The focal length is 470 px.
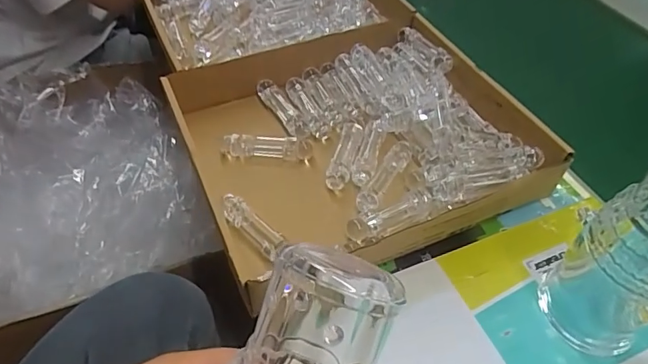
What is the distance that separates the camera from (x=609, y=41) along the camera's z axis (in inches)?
31.23

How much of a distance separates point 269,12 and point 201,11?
0.102 metres

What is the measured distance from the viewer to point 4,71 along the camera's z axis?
2.434 ft

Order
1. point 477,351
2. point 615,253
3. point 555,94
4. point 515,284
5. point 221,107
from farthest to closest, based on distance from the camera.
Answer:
point 555,94, point 221,107, point 515,284, point 477,351, point 615,253

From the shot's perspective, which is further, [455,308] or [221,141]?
[221,141]

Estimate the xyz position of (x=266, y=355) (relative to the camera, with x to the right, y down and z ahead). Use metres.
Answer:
(-0.021, 0.064, 0.175)

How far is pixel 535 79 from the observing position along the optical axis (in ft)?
2.929

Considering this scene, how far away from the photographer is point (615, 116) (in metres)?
0.844

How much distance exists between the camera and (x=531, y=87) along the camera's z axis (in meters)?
0.908

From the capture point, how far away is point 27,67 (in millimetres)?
755

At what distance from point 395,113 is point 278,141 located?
0.404 ft

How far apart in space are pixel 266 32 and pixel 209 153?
191 mm

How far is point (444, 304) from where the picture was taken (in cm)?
38.2

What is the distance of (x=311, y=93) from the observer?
0.559 metres

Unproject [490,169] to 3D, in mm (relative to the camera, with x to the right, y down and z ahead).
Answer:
(156, -12, 441)

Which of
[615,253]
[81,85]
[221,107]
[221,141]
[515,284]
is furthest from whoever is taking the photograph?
[81,85]

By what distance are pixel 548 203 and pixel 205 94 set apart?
38.0 centimetres

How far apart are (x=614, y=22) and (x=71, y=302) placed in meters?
0.877

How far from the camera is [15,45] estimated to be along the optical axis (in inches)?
28.42

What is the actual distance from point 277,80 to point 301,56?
0.129 ft

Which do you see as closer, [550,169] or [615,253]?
[615,253]

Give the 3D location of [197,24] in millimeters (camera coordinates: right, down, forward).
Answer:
(-169, -212, 638)

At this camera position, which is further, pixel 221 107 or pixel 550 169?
pixel 221 107
